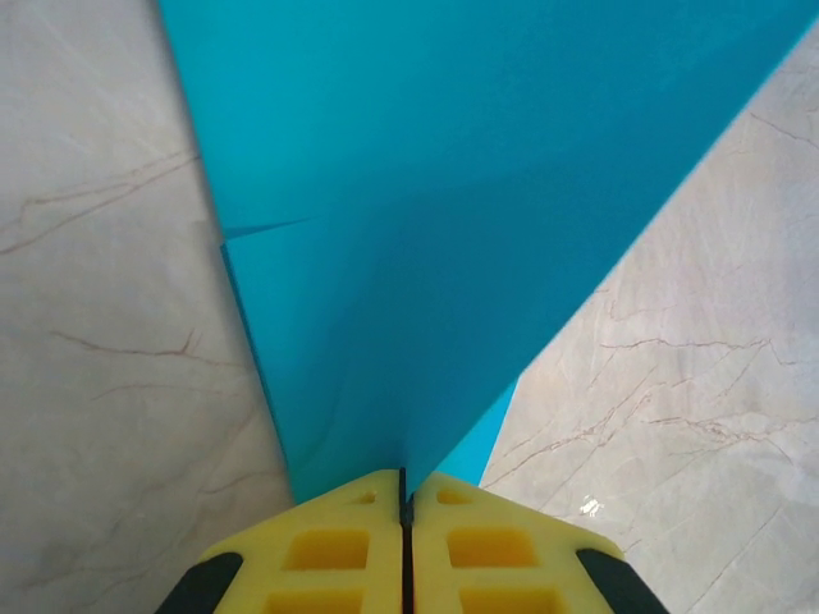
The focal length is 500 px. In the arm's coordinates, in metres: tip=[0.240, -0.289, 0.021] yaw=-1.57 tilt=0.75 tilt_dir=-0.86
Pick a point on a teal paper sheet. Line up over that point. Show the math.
Teal paper sheet: at (433, 172)
Where the gripper would land: (393, 492)
Gap right in the image: about 0.007 m
Gap up in the image: about 0.062 m
Image right, in the arm's axes = (cos(yaw), sin(yaw)) = (cos(-1.57), sin(-1.57)) = (0.001, -1.000)
Image up, in the arm's axes = (-sin(yaw), cos(yaw)) = (1.000, 0.001)
Move = gap right * image right + gap up * image up = 0.007 * (0.001, -1.000) + 0.062 * (1.000, 0.001) = (0.062, -0.007) m
New position = tip + move = (0.240, -0.289) + (0.062, -0.007) = (0.302, -0.296) m
Length of the move = sqrt(0.062^2 + (-0.007)^2) = 0.062 m
Already lined up (within 0.02 m)? 0.062 >= 0.02, so no
